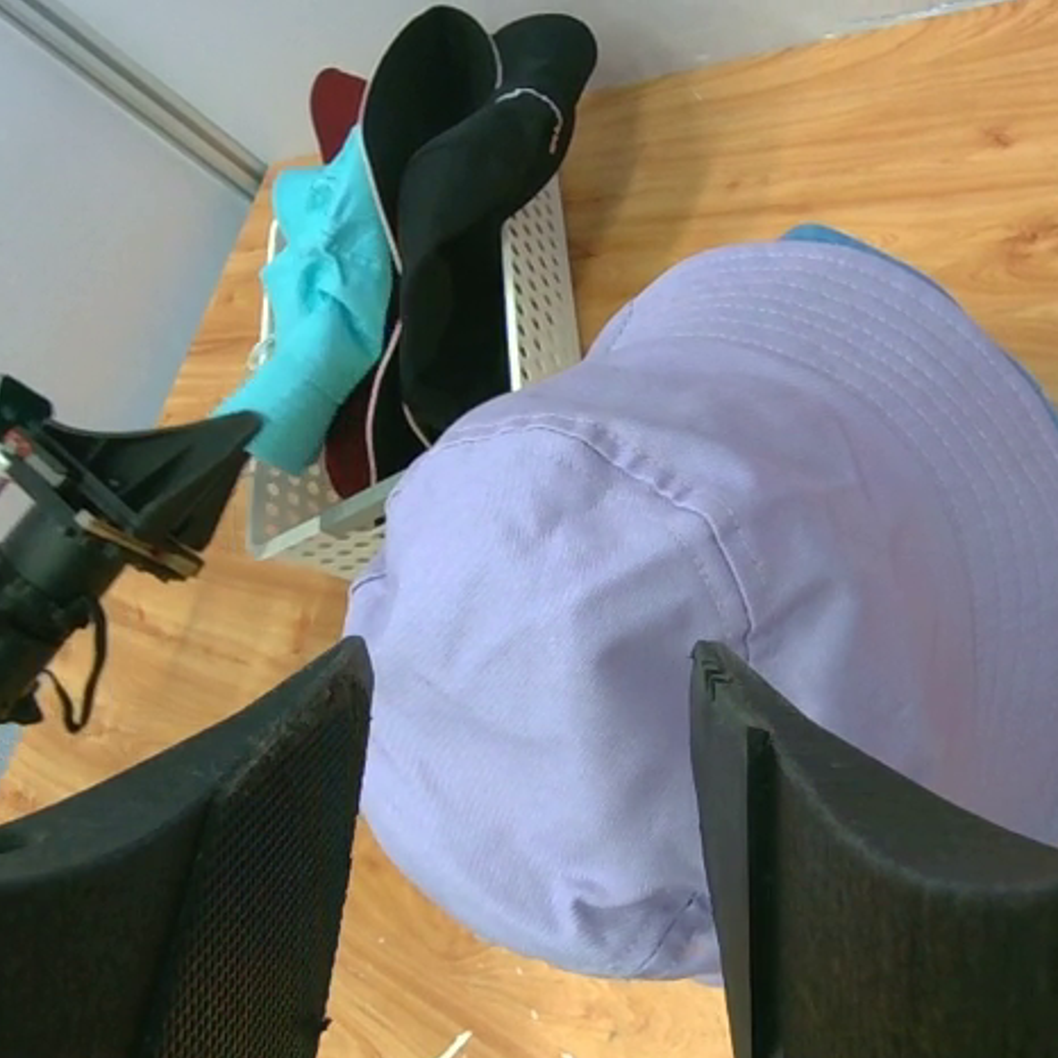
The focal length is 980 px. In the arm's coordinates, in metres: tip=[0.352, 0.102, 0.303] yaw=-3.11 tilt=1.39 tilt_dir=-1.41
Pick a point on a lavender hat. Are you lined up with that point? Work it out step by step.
Lavender hat: pixel (791, 484)
Where the gripper would land, going straight down: (988, 893)
Error right in the picture ≈ 0.020 m (measured parallel to the ground, though from here the point appears left of the landing spot)
Error up in the picture ≈ 0.060 m
Picture right, in the arm's axes = (cos(yaw), sin(yaw)) = (cos(-3.11), sin(-3.11)) = (-1.000, -0.032)
Picture up, in the arm's axes = (-sin(yaw), cos(yaw)) = (0.032, -1.000)
Move = error right × picture right + error up × picture up = 0.020 × (-1.000, -0.032) + 0.060 × (0.032, -1.000) = (-0.018, -0.061) m
Target = tip + move = (0.352, 0.102) + (-0.018, -0.061) = (0.334, 0.041) m
Length of the move = √((-0.018)² + (-0.061)²) = 0.064 m
Lined up (within 0.02 m)? 0.064 ≥ 0.02, so no
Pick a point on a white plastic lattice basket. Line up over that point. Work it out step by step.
White plastic lattice basket: pixel (316, 530)
Where the gripper would land, going straight down: (988, 893)
Error right in the picture ≈ -0.306 m
Error up in the picture ≈ 0.206 m
Picture right, in the arm's axes = (cos(yaw), sin(yaw)) = (cos(-3.11), sin(-3.11)) = (-1.000, -0.032)
Picture up, in the arm's axes = (-sin(yaw), cos(yaw)) = (0.032, -1.000)
Move = error right × picture right + error up × picture up = -0.306 × (-1.000, -0.032) + 0.206 × (0.032, -1.000) = (0.313, -0.196) m
Target = tip + move = (0.352, 0.102) + (0.313, -0.196) = (0.665, -0.094) m
Length of the move = √(0.313² + (-0.196)²) = 0.369 m
Lined up before moving (within 0.02 m)? 0.369 ≥ 0.02, so no
